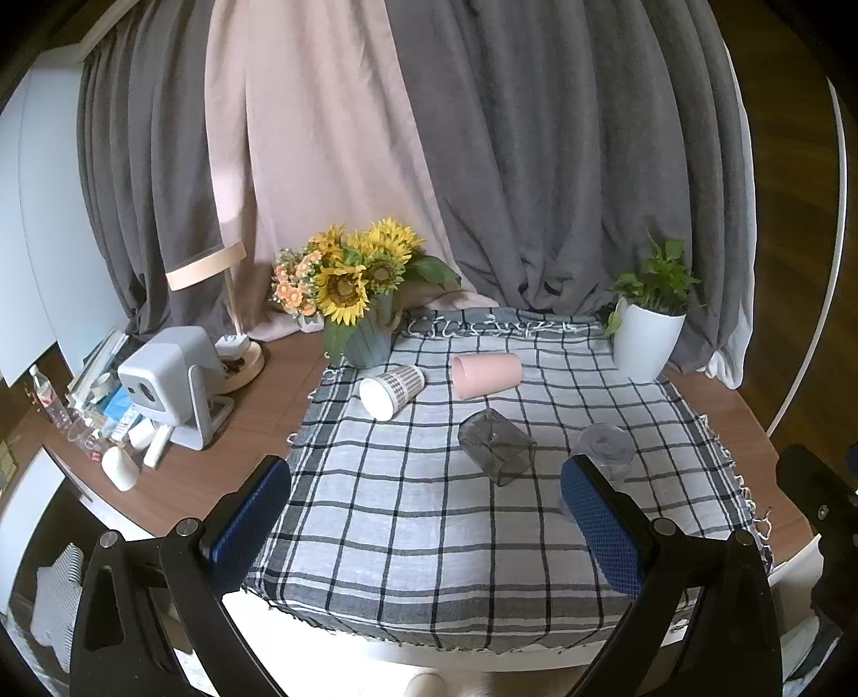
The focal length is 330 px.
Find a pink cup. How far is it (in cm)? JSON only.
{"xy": [478, 373], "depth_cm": 51.9}
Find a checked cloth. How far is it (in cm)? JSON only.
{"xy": [394, 540], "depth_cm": 35.1}
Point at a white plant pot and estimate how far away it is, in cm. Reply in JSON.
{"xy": [644, 340], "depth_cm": 49.6}
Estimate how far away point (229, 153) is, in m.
0.527
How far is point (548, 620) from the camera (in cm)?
24.7
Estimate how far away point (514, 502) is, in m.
0.382
